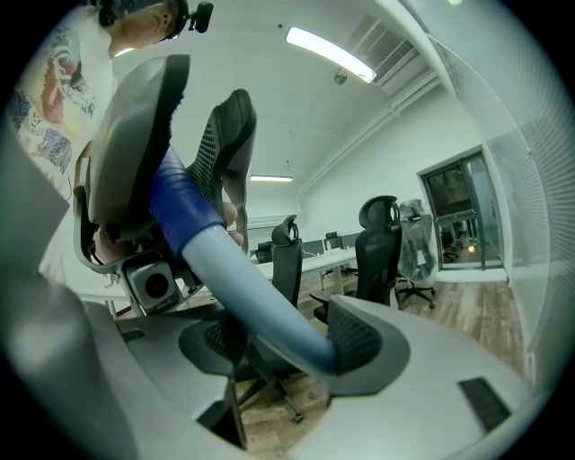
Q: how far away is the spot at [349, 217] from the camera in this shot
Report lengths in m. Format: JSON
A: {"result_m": 3.46}
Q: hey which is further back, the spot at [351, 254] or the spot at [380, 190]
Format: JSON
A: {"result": "spot at [380, 190]"}
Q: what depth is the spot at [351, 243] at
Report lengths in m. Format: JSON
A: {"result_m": 2.55}
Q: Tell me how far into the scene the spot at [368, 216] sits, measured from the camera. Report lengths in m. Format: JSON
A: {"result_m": 0.71}
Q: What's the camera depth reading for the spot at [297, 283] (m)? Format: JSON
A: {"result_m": 0.68}
